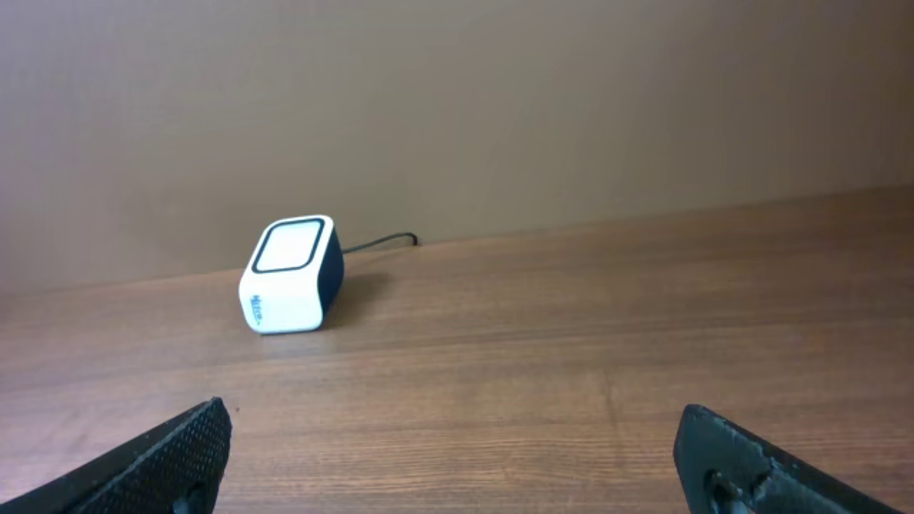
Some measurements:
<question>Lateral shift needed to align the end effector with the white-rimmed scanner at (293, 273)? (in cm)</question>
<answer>left by 16.8cm</answer>
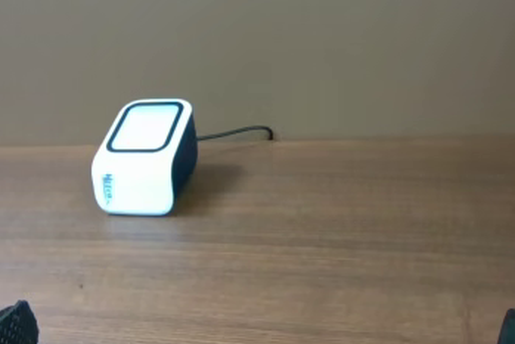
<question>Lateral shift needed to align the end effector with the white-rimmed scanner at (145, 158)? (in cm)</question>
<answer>left by 12.5cm</answer>
